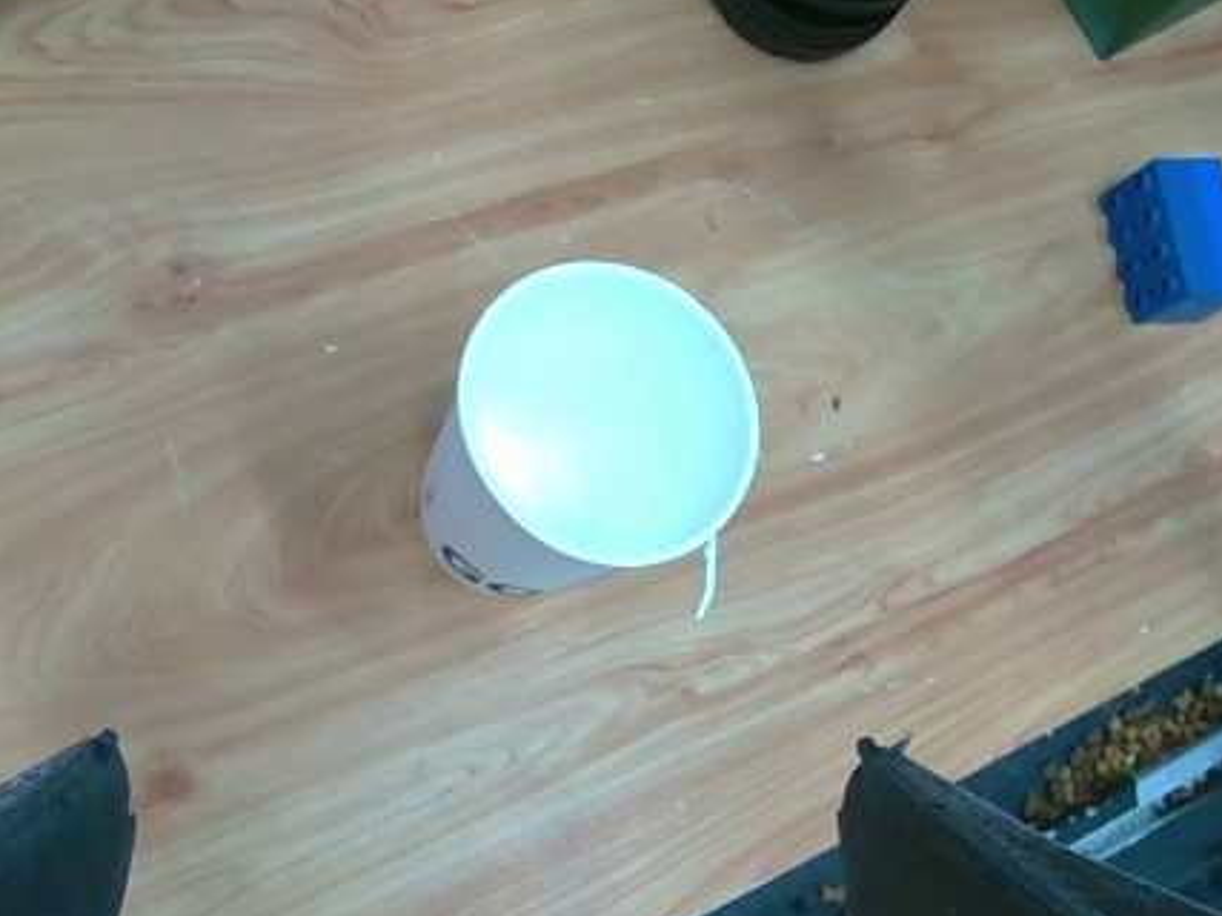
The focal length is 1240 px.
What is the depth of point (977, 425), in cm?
51.4
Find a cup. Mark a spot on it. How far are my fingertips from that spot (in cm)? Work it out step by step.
Where the fingertips would meet: pixel (485, 767), depth ~ 14.9 cm
Cup: pixel (588, 473), depth ~ 33.9 cm
Ahead = object depth - fingertip depth = 33.9 - 14.9 = 19.0 cm
Right of the fingertips ~ 2.6 cm
Down from the fingertips ~ -5.8 cm
Straight-line distance = sqrt(ahead**2 + right**2 + down**2) = sqrt(19.0**2 + 2.6**2 + (-5.8)**2) = 20.0 cm
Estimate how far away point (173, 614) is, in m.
0.406
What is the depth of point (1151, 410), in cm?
54.3
